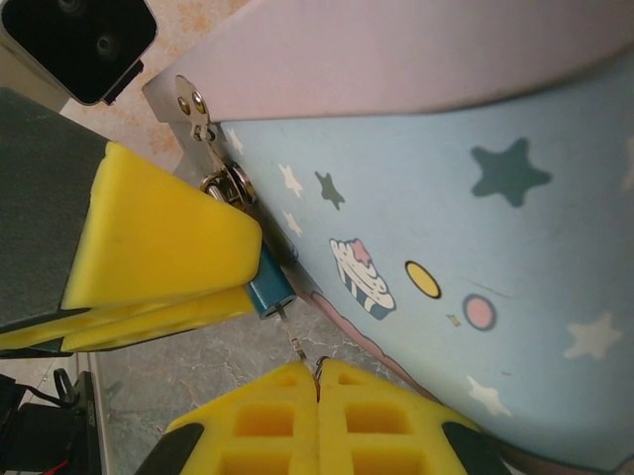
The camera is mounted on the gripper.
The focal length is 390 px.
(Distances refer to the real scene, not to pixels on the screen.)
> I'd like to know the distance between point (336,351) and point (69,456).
About 14.6 in
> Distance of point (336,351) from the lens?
About 8.6 in
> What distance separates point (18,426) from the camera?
About 15.1 in
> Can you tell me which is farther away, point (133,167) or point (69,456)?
Point (69,456)
